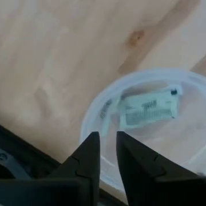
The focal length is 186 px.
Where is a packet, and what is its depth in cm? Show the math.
Location: (150, 107)
Endpoints: (119, 115), (179, 100)
Size in the image = sqrt((179 - 119)^2 + (115 - 100)^2) = 62 px
Physical size: about 5.7 cm
Distance = focal length * physical size / size in the image = 186 * 5.7 / 62 = 17.1 cm
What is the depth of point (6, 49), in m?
0.17
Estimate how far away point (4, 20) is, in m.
0.16
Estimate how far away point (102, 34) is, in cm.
15.4
